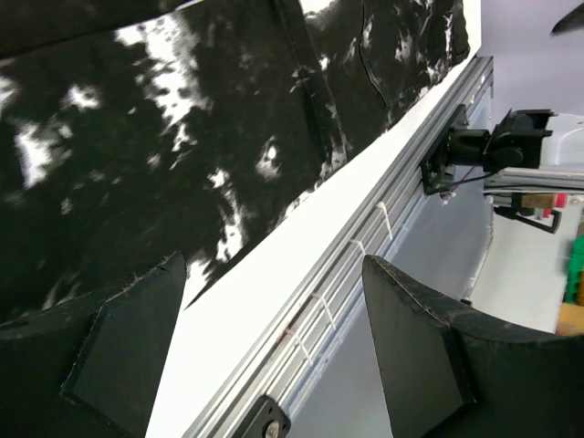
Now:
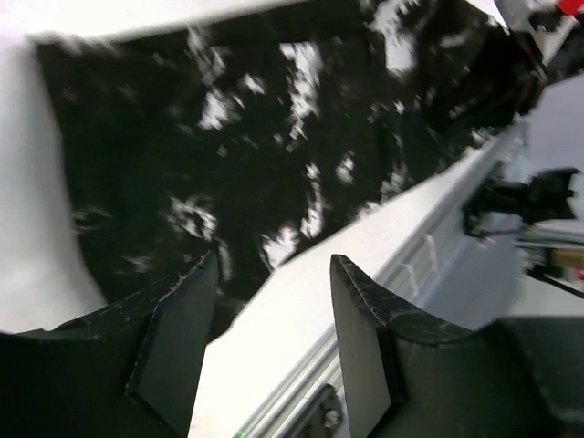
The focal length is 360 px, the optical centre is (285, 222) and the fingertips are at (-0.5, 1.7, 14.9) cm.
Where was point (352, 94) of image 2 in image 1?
[260, 63]
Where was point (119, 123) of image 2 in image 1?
out of view
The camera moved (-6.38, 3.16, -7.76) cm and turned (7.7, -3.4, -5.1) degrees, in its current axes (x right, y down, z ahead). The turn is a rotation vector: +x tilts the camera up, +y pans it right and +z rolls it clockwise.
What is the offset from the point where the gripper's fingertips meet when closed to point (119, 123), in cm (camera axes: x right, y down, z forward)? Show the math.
Same point in image 1: out of view, so can't triangulate
Depth by eye ≈ 18.6 cm
Right of the camera = (x - centre x) * depth / focal length = (119 - 285) * 18.6 / 360 = -8.6 cm
Down from the camera = (y - centre y) * depth / focal length = (123 - 222) * 18.6 / 360 = -5.1 cm
From the fingertips = (right, down, depth) - fingertips = (-8.6, -5.1, 18.6) - (-0.5, 1.7, 14.9) = (-8.1, -6.8, 3.7) cm
Would closing now pinch that exact spot? no
